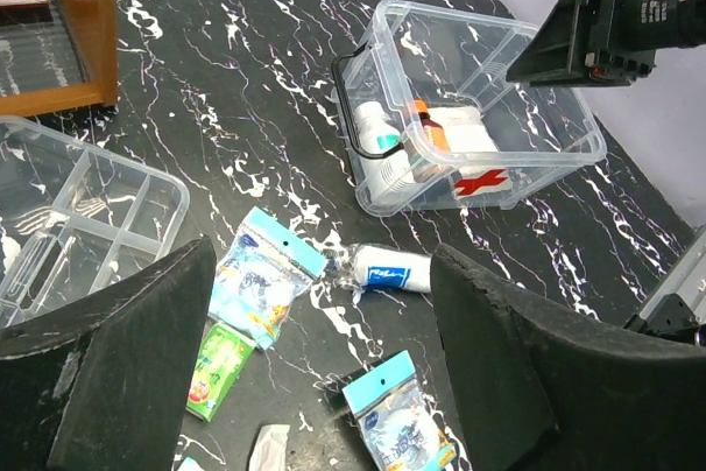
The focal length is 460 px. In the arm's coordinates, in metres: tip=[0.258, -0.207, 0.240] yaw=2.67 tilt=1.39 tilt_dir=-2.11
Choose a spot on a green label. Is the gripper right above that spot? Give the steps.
Green label: pixel (225, 351)
Where the gripper would land: (210, 355)
Gap right in the image ≈ 0.010 m
Gap up in the image ≈ 0.003 m
Image right, in the arm's axes = (cos(yaw), sin(yaw)) = (cos(2.67), sin(2.67)) = (-0.891, 0.454)
Image up, in the arm's axes = (-sin(yaw), cos(yaw)) = (-0.454, -0.891)
Move = gap right × image right + gap up × image up = 0.010 × (-0.891, 0.454) + 0.003 × (-0.454, -0.891) = (-0.010, 0.002) m
Goal = tip + move = (0.258, -0.207) + (-0.010, 0.002) = (0.248, -0.205) m
Length of the move = √((-0.010)² + 0.002²) = 0.010 m
Lined up (within 0.02 m)? 0.010 < 0.02, so yes
